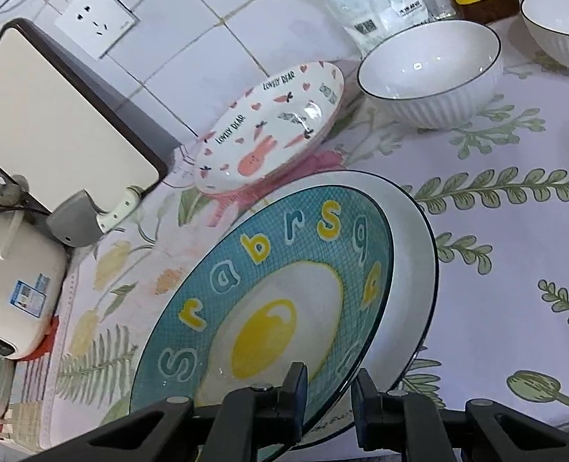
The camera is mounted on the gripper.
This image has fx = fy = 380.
1. Can you tell how far the surface at 367,93 is from the camera?
A. 28.1 cm B. 124.2 cm C. 260.9 cm D. 59.1 cm
A. 28.1 cm
2. Can you tell how far the surface at 72,50 is from the camera?
A. 80.2 cm B. 45.5 cm
B. 45.5 cm
3. Can you tell how far the surface at 163,329 is from the camera?
A. 52.5 cm B. 25.6 cm
B. 25.6 cm
4. Can you tell how far the surface at 26,141 is from the camera?
A. 35.4 cm B. 81.1 cm C. 53.6 cm
C. 53.6 cm
5. Can you tell how far the surface at 286,117 is from the camera?
A. 96.6 cm B. 44.5 cm C. 20.6 cm
B. 44.5 cm
6. Can you tell how far the surface at 355,303 is from the camera?
A. 10.4 cm B. 17.6 cm
B. 17.6 cm
